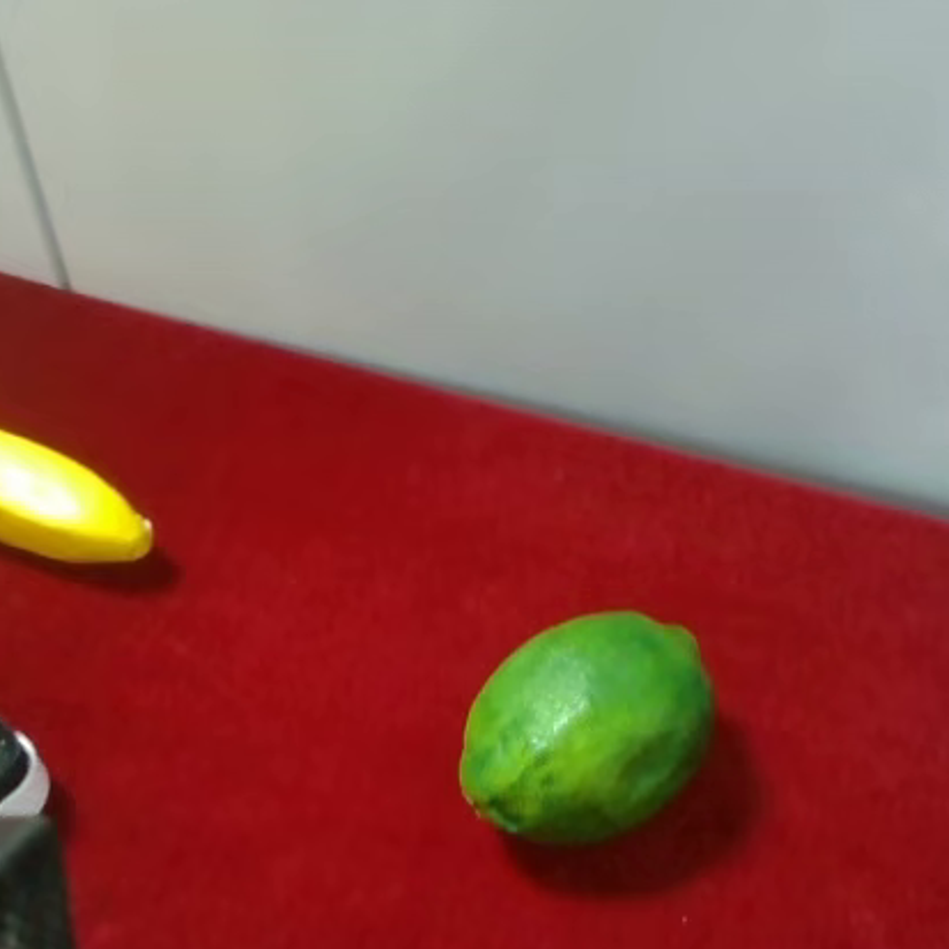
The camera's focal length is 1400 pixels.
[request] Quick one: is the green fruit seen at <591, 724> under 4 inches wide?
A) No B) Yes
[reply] B
